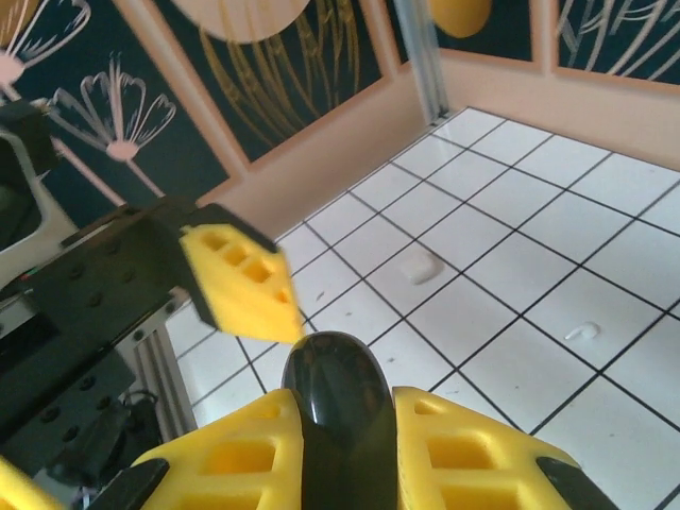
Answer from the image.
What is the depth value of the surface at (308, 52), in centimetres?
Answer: The depth is 71.1 centimetres.
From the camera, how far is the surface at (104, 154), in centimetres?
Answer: Around 62.6 centimetres.
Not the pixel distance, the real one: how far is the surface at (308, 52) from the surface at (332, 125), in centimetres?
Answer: Estimated: 13.6 centimetres.
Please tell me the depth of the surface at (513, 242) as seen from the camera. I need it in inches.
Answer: It's 22.2 inches away.
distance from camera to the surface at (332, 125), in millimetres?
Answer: It's 797 millimetres away.
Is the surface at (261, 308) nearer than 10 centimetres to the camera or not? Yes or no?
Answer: no
